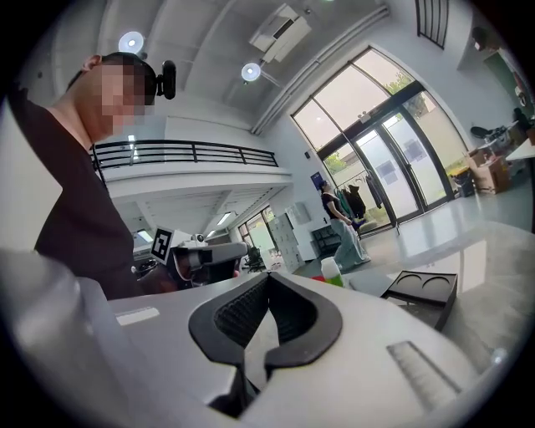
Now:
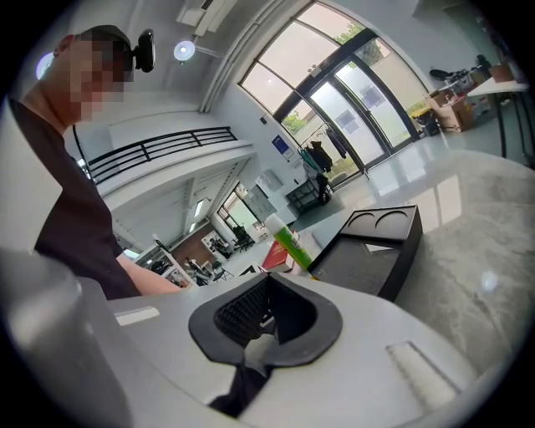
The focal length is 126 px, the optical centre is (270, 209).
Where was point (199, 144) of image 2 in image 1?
[244, 161]
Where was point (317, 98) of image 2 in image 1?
[362, 144]
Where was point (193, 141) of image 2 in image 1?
[239, 157]
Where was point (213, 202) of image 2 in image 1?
[238, 217]
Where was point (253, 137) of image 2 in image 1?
[293, 168]
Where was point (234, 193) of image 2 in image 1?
[260, 214]
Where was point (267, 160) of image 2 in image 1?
[302, 192]
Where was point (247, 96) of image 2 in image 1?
[297, 129]
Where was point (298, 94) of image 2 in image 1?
[345, 137]
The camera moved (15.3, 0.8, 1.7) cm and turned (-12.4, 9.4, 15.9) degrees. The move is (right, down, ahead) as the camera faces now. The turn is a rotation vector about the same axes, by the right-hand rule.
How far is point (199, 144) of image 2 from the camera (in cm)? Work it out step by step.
Same point in image 1: (244, 161)
Lens distortion: too large to triangulate
Depth by eye ≈ 269.7 cm
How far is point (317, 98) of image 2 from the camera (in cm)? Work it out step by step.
Same point in image 1: (362, 144)
Lens distortion: too large to triangulate
Depth by eye ≈ 235.8 cm
